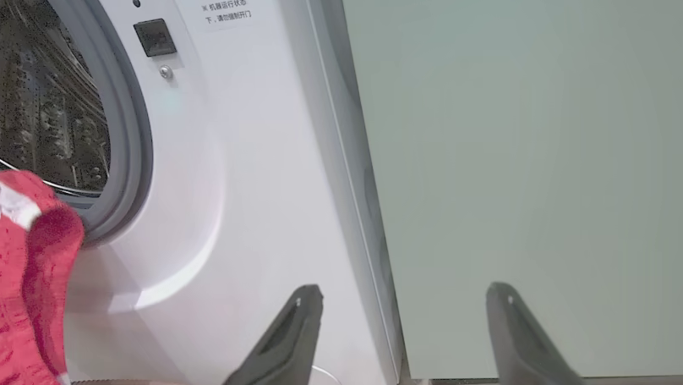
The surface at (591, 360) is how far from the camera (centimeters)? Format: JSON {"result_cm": 40.6}
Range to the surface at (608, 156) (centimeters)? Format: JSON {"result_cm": 29.1}
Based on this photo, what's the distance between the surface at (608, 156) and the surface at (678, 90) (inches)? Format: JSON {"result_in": 2.3}
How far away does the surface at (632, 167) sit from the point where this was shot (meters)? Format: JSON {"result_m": 0.290}
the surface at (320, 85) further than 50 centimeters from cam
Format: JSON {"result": false}
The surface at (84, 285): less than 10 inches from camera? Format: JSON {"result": false}
